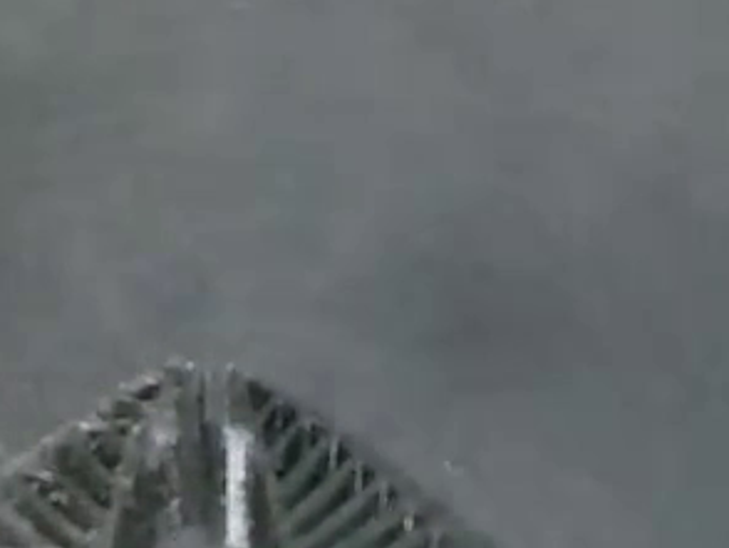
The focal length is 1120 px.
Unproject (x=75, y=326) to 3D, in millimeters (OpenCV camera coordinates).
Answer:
(-47, 8, 180)

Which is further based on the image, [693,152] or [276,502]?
[693,152]

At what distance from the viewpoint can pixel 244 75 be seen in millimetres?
180

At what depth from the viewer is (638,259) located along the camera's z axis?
19.8 cm

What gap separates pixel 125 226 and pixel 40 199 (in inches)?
0.55

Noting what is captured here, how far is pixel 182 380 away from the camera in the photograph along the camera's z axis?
122 mm

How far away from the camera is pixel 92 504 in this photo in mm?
101

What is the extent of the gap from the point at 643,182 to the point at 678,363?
1.28 inches

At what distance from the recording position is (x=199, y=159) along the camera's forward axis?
0.180m

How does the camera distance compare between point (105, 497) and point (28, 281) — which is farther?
point (28, 281)

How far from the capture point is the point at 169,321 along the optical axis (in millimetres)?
183

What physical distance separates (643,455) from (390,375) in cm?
4.8

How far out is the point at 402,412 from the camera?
193 mm

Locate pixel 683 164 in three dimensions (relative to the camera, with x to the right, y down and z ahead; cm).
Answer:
(5.4, -1.9, 19.8)

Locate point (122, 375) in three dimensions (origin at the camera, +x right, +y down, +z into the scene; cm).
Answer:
(-4.0, 1.7, 18.2)

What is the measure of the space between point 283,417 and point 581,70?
0.098m

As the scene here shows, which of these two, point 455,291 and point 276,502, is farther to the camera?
point 455,291

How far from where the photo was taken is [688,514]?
0.677ft

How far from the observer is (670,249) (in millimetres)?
199

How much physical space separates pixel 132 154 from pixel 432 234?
5.2 cm
